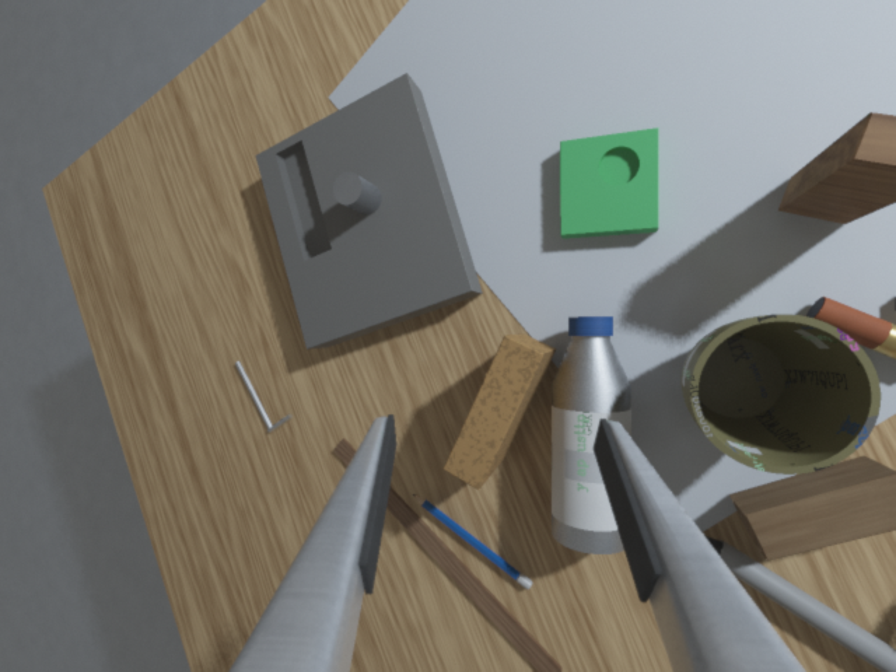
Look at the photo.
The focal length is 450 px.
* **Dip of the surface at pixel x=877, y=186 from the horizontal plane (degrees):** 90
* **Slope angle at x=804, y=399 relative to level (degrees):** 79
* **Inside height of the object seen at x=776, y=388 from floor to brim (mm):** 79
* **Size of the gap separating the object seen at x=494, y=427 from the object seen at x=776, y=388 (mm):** 79
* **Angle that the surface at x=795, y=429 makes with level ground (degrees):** 82
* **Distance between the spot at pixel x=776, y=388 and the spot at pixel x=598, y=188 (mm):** 177
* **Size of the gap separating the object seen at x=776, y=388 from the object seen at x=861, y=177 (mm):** 73
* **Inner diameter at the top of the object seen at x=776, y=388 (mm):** 73
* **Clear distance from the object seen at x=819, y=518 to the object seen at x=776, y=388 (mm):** 35
